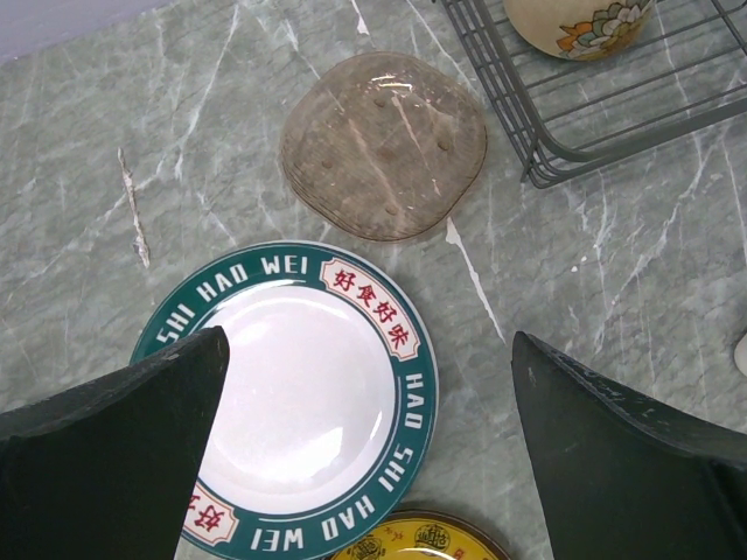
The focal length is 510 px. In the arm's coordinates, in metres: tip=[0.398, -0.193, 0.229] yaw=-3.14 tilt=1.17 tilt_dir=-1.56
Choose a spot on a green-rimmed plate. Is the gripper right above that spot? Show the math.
Green-rimmed plate: pixel (319, 440)
Going straight down, the gripper lands at: (388, 389)
Gap right in the image ≈ -0.045 m
Gap up in the image ≈ -0.033 m
Image right, in the arm's axes = (cos(yaw), sin(yaw)) = (cos(-3.14), sin(-3.14)) = (-1.000, -0.002)
Image up, in the arm's axes = (-sin(yaw), cos(yaw)) = (0.002, -1.000)
Move = gap right × image right + gap up × image up = -0.045 × (-1.000, -0.002) + (-0.033) × (0.002, -1.000) = (0.045, 0.033) m
Goal = tip + move = (0.398, -0.193) + (0.045, 0.033) = (0.443, -0.160) m
Length of the move = √(0.045² + 0.033²) = 0.056 m
Lined up (within 0.02 m)? 0.056 ≥ 0.02, so no
